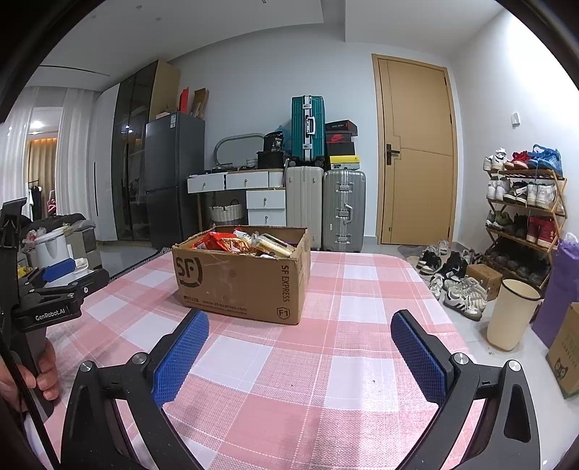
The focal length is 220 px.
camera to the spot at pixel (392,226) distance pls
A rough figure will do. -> Depth: 2.3 meters.
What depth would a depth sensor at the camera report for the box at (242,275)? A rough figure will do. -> Depth: 0.3 meters.
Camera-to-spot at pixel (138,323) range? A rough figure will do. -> Estimated at 0.3 meters.
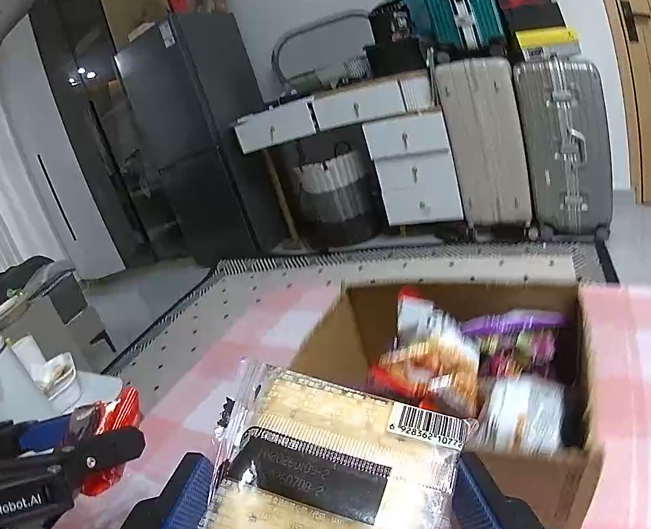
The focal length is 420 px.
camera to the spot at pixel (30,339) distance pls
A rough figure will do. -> Depth: 0.8 meters.
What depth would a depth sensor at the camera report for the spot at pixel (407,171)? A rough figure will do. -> Depth: 1.7 meters.
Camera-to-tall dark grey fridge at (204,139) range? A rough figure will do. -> Estimated at 2.0 meters.
